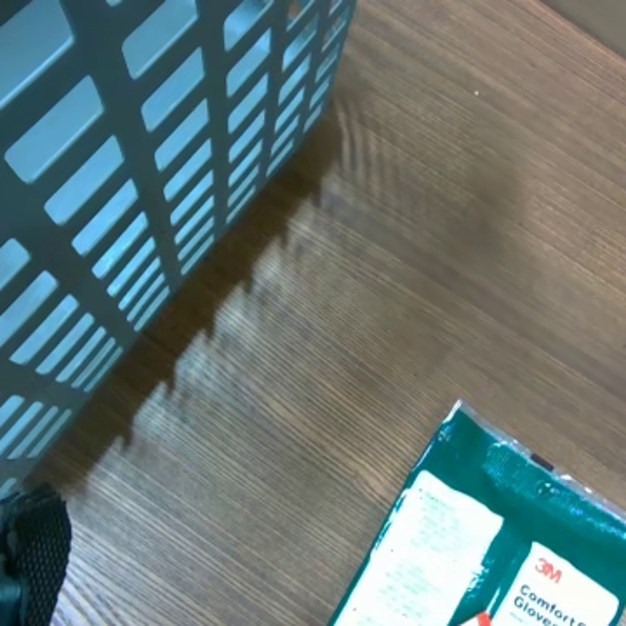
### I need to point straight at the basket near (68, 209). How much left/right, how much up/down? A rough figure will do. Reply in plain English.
You point straight at the basket after moving 8 centimetres to the left and 3 centimetres up.

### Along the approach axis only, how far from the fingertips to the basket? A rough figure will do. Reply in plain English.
Measured along the approach axis, the fingertips are short of the basket by 8 centimetres.

